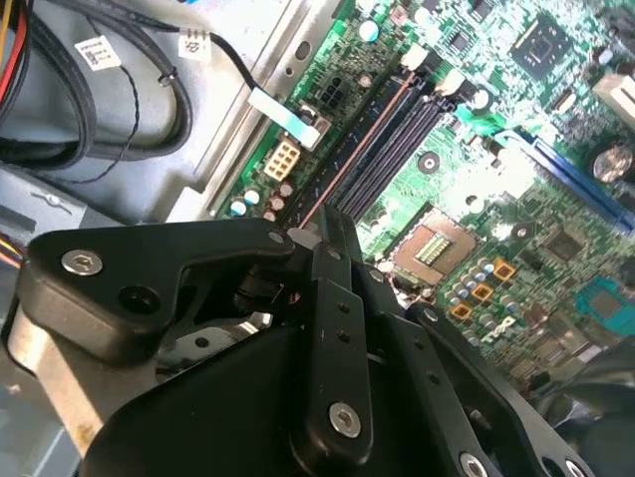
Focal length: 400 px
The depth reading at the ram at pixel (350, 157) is 17.4 cm.
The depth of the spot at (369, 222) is 22.6 cm.
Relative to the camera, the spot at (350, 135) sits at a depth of 18.9 cm.
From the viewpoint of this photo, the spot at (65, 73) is 16.3 cm away.
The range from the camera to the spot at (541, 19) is 17.9 cm.
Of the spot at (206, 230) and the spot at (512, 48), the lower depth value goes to the spot at (206, 230).
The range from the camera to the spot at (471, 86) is 17.6 cm.
